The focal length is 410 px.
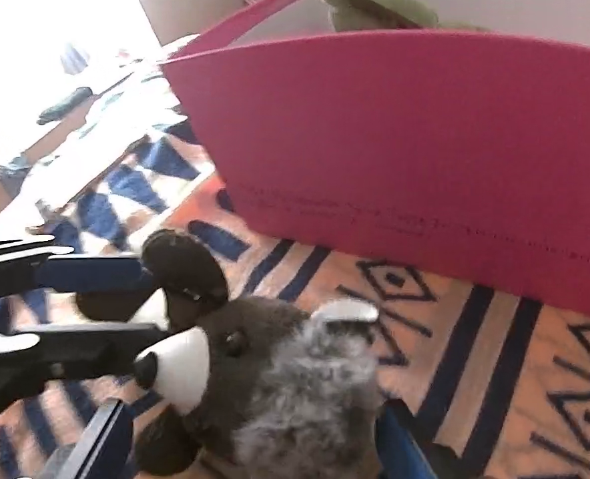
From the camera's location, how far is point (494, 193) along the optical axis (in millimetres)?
131

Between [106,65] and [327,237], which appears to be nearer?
[327,237]

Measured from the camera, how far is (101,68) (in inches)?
88.67

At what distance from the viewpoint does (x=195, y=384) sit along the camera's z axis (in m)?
0.114

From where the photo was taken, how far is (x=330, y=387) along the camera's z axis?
10.6 cm

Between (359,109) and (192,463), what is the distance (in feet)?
0.483

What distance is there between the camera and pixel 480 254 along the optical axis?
155mm

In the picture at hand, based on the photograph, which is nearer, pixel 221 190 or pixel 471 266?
pixel 471 266

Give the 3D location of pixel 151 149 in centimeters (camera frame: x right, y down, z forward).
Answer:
(-13.2, -8.7, 36.3)

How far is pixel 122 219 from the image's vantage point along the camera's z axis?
11.27 inches

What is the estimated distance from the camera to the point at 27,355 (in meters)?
0.103

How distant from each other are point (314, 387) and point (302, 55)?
10.6 centimetres

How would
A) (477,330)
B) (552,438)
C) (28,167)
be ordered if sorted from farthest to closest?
(28,167)
(477,330)
(552,438)

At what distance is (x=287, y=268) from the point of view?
207mm

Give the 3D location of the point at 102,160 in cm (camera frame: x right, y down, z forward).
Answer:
(-19.6, -8.8, 39.0)

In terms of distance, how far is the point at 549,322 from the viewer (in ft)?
0.472

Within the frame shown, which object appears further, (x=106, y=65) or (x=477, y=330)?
(x=106, y=65)

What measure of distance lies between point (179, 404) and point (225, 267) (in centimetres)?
11.1

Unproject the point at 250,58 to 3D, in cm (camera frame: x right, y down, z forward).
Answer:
(-1.5, -6.8, 14.3)

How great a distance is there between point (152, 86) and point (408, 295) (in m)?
0.938

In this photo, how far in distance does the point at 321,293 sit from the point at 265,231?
57mm

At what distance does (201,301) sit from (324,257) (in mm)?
75

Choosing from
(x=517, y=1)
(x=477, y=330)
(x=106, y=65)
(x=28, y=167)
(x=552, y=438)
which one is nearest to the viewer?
(x=552, y=438)
